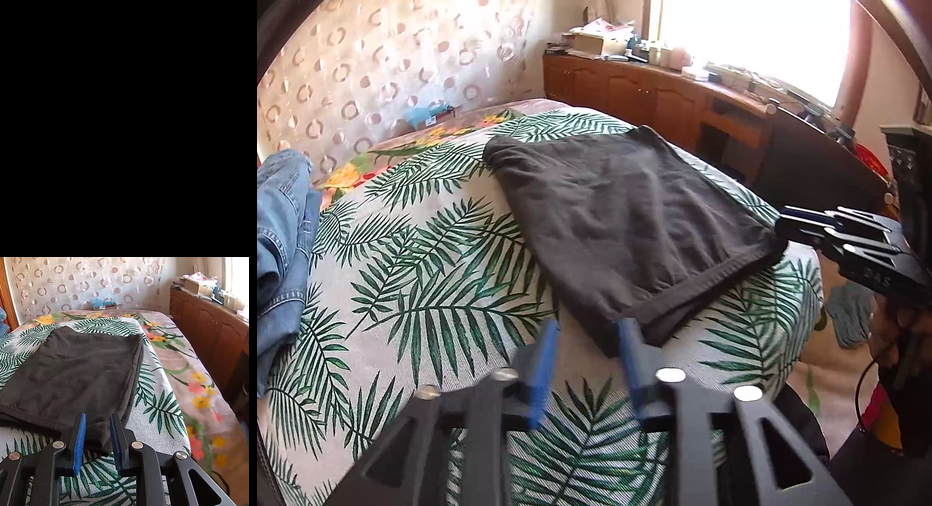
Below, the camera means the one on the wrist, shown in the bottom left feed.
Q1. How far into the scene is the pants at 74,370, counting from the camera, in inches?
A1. ~9.3 in.

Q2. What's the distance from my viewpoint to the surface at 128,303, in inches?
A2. ~74.6 in.

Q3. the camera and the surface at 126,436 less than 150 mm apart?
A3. Yes.

